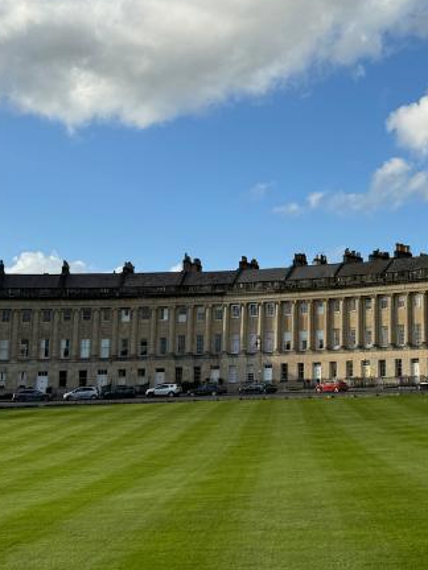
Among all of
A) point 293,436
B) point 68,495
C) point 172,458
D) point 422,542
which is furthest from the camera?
point 293,436

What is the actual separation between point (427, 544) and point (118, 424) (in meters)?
37.5

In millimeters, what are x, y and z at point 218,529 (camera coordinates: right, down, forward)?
(66, 4412, 16422)

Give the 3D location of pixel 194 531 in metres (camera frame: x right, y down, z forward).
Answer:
(-0.36, 4.43, 16.37)

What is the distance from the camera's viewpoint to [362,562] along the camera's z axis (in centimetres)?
1350

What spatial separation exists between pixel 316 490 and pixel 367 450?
1018 cm

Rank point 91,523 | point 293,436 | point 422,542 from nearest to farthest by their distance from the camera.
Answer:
point 422,542 → point 91,523 → point 293,436

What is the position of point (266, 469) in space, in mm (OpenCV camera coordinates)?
(1487, 5306, 26168)

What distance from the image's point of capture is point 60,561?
14292 millimetres

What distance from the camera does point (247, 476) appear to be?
79.8 ft

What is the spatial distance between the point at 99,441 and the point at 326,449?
12114 millimetres

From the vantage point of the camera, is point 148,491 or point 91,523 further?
point 148,491

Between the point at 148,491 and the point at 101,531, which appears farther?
the point at 148,491

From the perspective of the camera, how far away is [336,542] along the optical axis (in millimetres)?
14904

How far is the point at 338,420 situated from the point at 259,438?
36.7ft

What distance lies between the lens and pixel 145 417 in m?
55.9

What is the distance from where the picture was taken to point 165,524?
17187mm

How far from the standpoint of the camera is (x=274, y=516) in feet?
57.8

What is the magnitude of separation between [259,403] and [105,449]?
36.0 m

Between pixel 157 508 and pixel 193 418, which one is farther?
pixel 193 418

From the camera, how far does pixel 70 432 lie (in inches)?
1804

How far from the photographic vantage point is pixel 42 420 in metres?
55.6

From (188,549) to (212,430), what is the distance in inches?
1152
